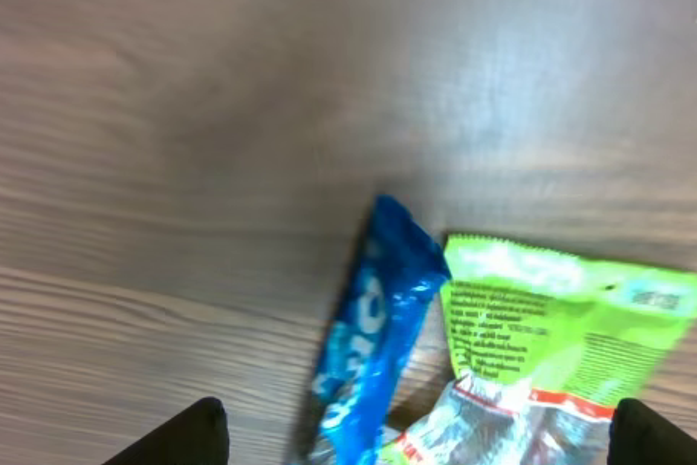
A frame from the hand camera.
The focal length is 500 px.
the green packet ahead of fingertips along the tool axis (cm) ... 14.0
